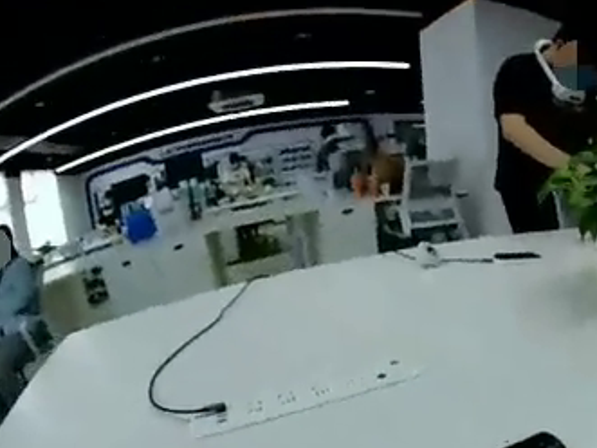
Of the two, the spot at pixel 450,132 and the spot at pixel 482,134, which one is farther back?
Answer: The spot at pixel 450,132
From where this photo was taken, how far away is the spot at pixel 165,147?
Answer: 4.78 m
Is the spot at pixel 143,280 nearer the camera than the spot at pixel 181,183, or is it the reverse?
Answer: The spot at pixel 143,280
